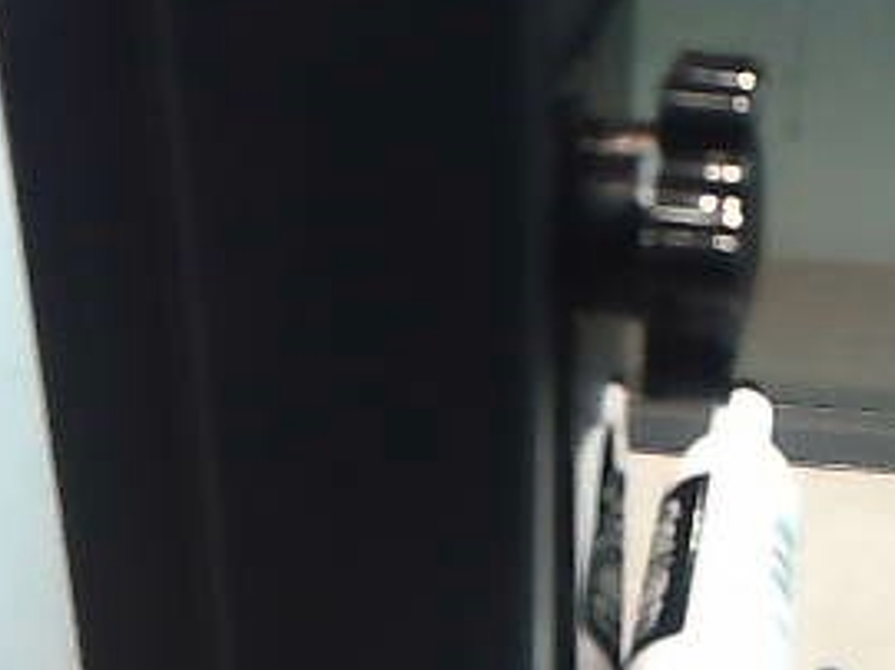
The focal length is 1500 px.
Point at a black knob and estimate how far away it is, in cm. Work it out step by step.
Position in the image: (667, 194)
Opposite edges: (578, 225), (760, 225)
Size in pixels = 760 - 578 = 182 px
Actual size ≈ 1.1 cm
Depth = focal length · actual size / size in pixels = 1500 · 1.1 / 182 = 9.1 cm
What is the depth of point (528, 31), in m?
0.073
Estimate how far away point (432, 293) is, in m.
0.078
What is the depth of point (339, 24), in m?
0.073
